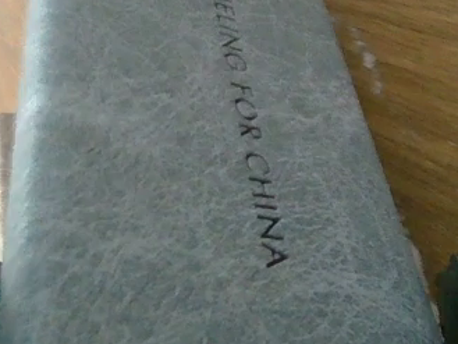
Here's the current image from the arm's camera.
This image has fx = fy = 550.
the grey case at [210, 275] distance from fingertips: 1.7 centimetres
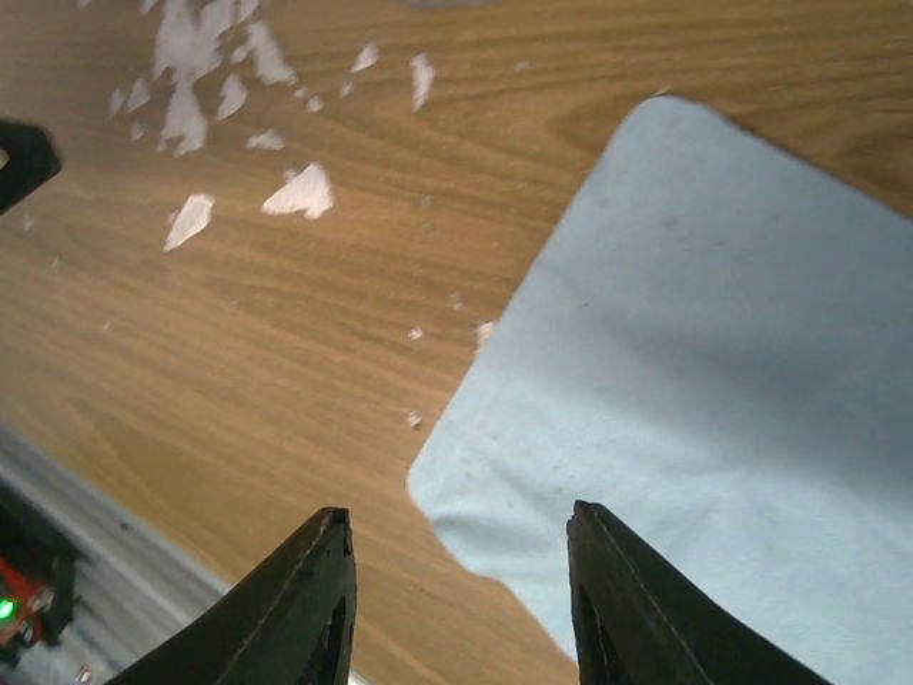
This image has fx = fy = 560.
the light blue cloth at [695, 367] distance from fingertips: 7.6 centimetres
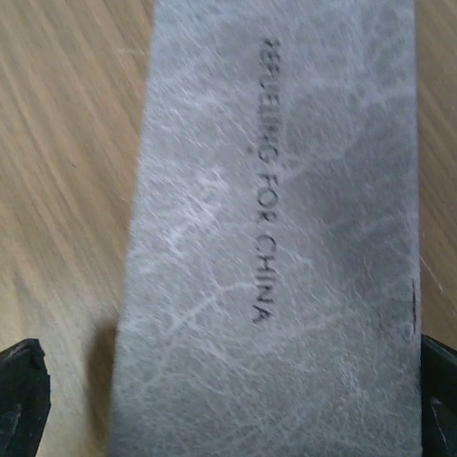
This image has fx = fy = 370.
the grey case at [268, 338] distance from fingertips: 2.0 centimetres
